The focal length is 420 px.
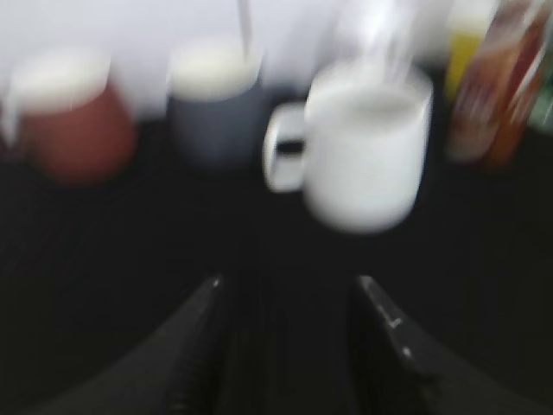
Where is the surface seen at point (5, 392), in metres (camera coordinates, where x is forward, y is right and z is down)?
(0.230, -0.146, 0.107)

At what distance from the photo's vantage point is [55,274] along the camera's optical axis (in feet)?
0.95

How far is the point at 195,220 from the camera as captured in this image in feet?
1.05

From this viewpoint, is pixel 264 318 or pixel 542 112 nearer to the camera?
pixel 264 318

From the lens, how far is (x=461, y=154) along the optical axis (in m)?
0.36

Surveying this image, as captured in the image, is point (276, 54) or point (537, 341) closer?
point (537, 341)

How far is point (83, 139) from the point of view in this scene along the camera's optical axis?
1.144 ft

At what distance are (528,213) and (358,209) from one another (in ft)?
0.39

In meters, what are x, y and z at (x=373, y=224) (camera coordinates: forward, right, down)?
(0.305, 0.070, 0.022)

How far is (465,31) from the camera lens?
1.385 ft

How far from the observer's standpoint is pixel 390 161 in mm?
281

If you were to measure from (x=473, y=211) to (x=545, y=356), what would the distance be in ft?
0.36

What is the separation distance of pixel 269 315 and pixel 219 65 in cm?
24.1

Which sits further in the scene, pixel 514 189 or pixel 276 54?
pixel 276 54

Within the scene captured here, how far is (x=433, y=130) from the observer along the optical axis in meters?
0.39

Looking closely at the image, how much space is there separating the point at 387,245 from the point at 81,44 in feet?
1.12

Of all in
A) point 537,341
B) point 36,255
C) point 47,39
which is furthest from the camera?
point 47,39

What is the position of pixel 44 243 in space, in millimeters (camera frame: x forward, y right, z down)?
(311, -169, 36)

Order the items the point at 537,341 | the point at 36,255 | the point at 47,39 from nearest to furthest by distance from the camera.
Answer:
the point at 537,341 < the point at 36,255 < the point at 47,39

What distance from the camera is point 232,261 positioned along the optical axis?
288 millimetres

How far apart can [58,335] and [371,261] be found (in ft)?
0.65

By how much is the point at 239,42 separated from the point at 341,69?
0.11 meters

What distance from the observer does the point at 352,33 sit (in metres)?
0.39
